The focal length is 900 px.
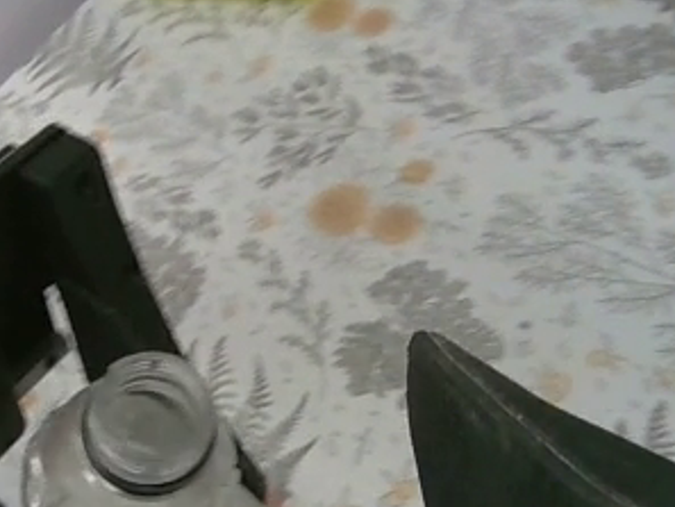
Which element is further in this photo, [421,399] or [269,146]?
[269,146]

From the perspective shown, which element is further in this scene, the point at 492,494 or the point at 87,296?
the point at 87,296

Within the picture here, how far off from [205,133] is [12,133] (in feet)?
0.653

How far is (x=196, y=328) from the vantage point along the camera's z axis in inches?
22.55

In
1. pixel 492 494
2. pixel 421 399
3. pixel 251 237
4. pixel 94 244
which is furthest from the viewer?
pixel 251 237

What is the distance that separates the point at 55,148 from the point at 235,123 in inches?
16.65

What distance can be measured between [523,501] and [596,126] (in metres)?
0.484

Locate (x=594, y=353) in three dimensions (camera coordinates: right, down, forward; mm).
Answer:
(129, 51, 484)

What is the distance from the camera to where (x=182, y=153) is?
0.656m

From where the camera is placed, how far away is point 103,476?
20.0cm

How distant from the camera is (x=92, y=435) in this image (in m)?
0.203

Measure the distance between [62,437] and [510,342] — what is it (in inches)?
12.94

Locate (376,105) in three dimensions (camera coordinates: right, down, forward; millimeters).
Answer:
(24, -101, 618)

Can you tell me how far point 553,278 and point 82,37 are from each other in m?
0.477

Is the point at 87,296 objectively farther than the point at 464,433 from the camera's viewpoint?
Yes

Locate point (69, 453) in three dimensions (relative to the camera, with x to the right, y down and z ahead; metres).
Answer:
(-0.065, 0.048, 0.210)

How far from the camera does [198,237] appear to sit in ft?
2.000

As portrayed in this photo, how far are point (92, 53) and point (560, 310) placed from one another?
18.31 inches

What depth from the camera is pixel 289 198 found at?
601 millimetres

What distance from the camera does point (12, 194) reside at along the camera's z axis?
0.234 m

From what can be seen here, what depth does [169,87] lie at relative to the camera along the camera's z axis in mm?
697

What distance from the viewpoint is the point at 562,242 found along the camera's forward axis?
0.522 metres

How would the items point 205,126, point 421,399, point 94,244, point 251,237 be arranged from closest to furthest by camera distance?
point 421,399 < point 94,244 < point 251,237 < point 205,126
